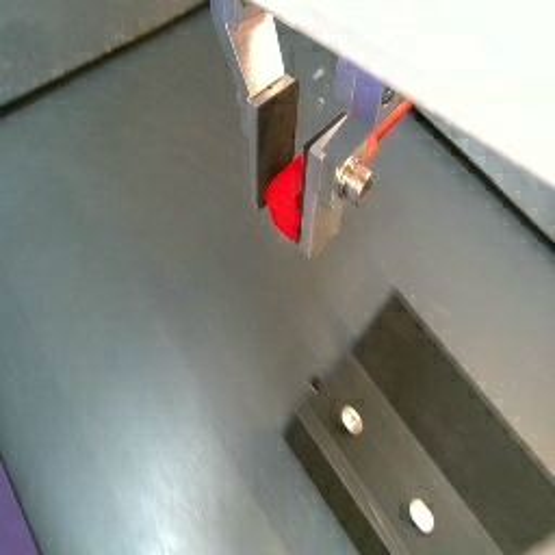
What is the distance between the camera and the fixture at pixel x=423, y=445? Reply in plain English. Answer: Depth: 19 cm.
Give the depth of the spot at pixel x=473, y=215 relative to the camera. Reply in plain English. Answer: About 27 cm.
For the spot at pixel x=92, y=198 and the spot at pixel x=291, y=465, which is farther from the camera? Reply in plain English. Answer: The spot at pixel x=92, y=198 is further.
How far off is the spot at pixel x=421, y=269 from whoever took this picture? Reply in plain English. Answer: Roughly 25 cm from the viewpoint.
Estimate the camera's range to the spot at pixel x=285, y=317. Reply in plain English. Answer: The camera is 22 cm from the spot at pixel x=285, y=317.
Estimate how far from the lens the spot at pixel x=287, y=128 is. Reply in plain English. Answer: 14 cm from the camera.
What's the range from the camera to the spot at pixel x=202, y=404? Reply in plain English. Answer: It's roughly 20 cm from the lens.
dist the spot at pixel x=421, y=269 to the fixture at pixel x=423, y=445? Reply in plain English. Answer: It's about 10 cm.
